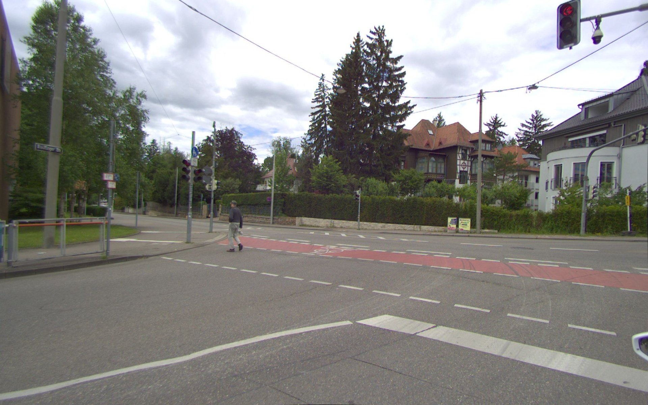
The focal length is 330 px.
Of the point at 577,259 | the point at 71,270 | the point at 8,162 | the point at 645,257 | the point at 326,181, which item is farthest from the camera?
the point at 326,181

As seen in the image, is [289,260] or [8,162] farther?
[8,162]

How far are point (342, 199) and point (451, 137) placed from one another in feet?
96.9

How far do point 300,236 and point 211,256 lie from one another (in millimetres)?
6192

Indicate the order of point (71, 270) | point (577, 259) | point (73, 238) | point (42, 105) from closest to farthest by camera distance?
point (71, 270) < point (577, 259) < point (73, 238) < point (42, 105)

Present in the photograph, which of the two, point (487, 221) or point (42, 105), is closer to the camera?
point (42, 105)

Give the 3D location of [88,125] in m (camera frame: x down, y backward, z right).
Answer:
(-4.19, -18.16, -12.99)

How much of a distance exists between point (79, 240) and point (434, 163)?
1903 inches

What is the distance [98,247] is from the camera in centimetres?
917

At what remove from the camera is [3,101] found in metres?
17.8

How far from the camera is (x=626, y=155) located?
29137 mm

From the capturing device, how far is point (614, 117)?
1196 inches

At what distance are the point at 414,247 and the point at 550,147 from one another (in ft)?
115

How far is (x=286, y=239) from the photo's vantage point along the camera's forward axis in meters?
13.9

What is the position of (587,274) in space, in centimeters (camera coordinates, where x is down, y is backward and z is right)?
(146, -725, 570)

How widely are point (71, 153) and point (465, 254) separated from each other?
1915 centimetres

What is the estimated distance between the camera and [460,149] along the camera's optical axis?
5319 cm

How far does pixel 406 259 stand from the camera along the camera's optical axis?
906 centimetres

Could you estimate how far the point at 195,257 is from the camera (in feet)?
30.4

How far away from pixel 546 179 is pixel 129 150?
3746 cm

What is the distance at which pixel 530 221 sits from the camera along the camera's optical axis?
24234 millimetres

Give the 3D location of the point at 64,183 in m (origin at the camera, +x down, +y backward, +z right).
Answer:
(-1.06, -16.66, -13.11)
